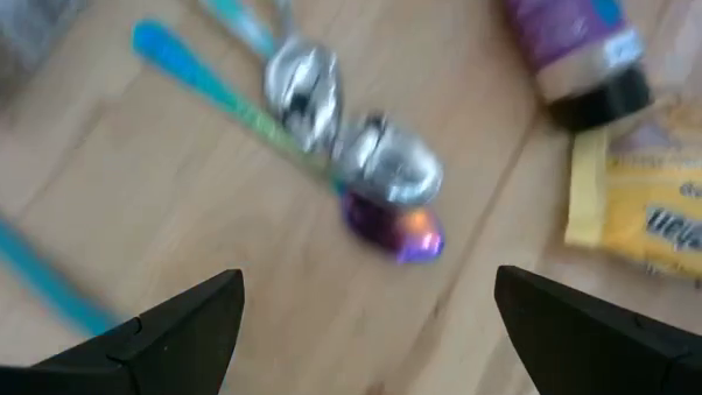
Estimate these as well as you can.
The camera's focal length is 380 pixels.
* **the sweet at (x=653, y=204) lateral displacement from the fingertips (centimeters; count right as positive):** 15.9
* **the sweet at (x=653, y=204) forward distance from tips along the gripper's pointing direction (centimeters):** 9.1
